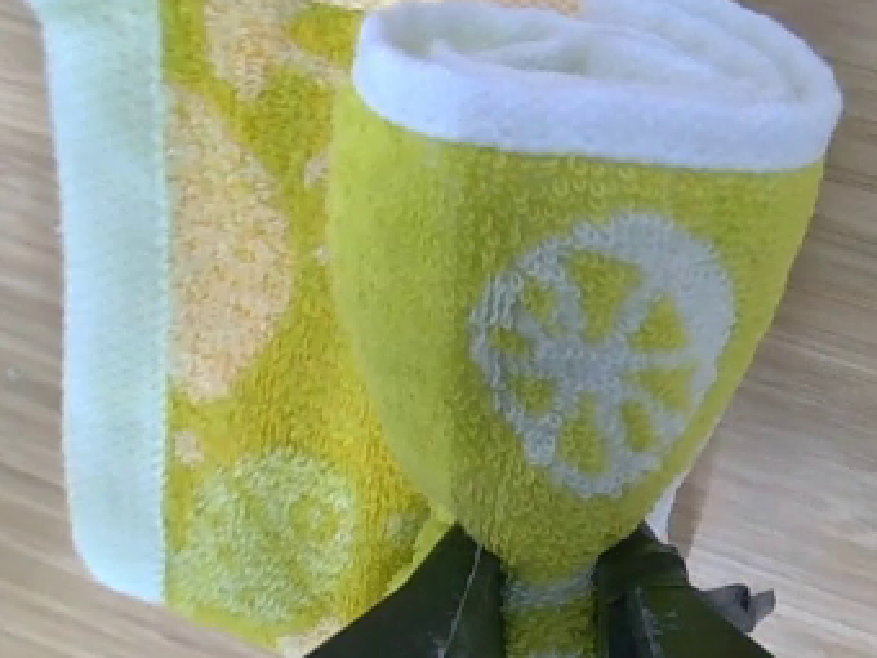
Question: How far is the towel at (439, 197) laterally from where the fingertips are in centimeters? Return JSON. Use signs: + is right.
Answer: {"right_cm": -1.1}

